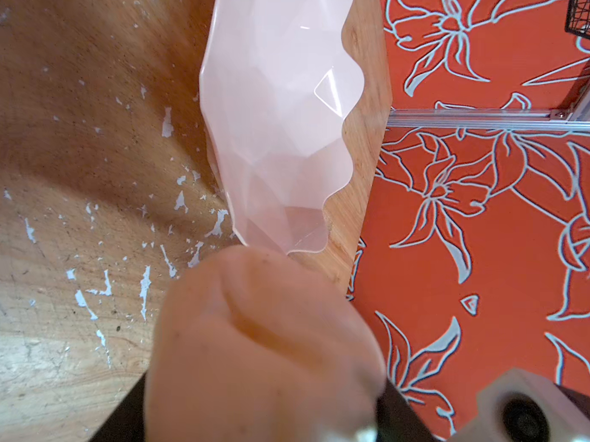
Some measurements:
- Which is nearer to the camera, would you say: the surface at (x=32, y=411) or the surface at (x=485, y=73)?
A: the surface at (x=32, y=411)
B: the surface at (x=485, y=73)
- A
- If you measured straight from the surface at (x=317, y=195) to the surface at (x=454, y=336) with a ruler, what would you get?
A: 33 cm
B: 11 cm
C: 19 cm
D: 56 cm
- D
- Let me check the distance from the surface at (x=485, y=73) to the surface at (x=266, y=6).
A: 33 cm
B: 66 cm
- B
